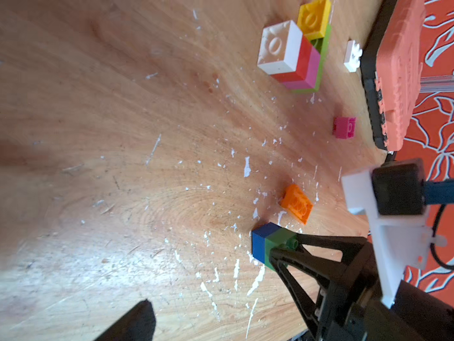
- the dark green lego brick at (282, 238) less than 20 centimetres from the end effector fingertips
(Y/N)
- Y
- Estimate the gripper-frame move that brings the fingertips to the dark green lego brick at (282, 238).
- right 2.6 centimetres, down 6.4 centimetres, forward 12.6 centimetres
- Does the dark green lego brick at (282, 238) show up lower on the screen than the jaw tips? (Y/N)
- N
